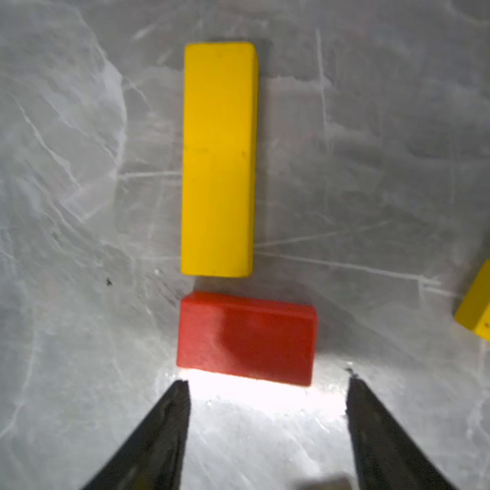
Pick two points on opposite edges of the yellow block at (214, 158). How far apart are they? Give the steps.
Actual size ~ 3.0 cm
Opposite edges: (183, 158), (254, 160)
Size in pixels = sqrt((254 - 183)**2 + (160 - 158)**2) = 71 px
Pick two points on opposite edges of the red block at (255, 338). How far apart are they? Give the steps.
Actual size ~ 5.8 cm
Opposite edges: (179, 328), (314, 346)
Size in pixels = sqrt((314 - 179)**2 + (346 - 328)**2) = 136 px
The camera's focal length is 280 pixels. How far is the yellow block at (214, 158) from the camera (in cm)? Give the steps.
Depth = focal length * actual size / size in pixels = 280 * 3.0 / 71 = 11.8 cm
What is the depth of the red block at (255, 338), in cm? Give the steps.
Depth = focal length * actual size / size in pixels = 280 * 5.8 / 136 = 11.9 cm
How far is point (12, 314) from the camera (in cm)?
14.5
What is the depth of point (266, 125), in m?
0.13
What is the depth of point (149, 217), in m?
0.13
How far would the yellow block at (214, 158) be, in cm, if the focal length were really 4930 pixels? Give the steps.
Depth = focal length * actual size / size in pixels = 4930 * 3.0 / 71 = 208.3 cm
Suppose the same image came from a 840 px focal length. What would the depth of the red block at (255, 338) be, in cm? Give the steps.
Depth = focal length * actual size / size in pixels = 840 * 5.8 / 136 = 35.8 cm
